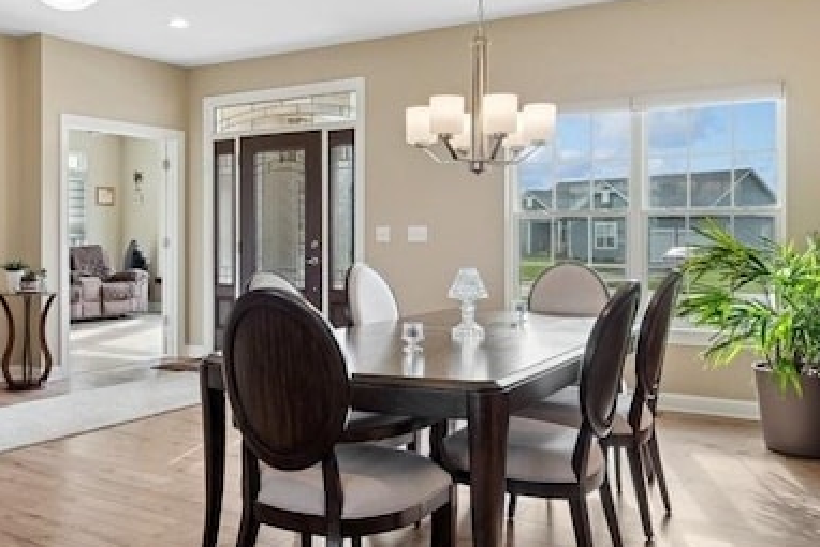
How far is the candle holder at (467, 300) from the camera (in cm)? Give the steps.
Opposite edges: (467, 267), (467, 342)
Physical size ≈ 29.0 cm
Apparent size = 342 - 267 = 75 px
Focal length ≈ 820 px
Distance = focal length * physical size / apparent size = 820 * 29.0 / 75 = 317.1 cm
